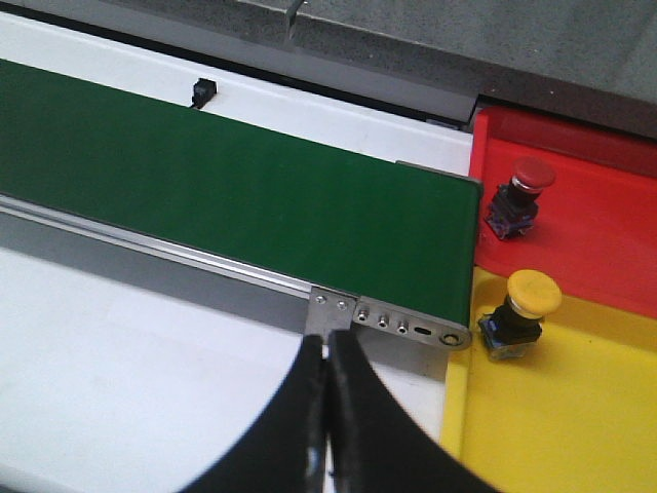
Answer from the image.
Does the red tray @ (591, 238) or the yellow button @ (535, 293) sit farther from the camera?

The red tray

Quick one: is the yellow button @ (535, 293) under 0.07 m wide?

Yes

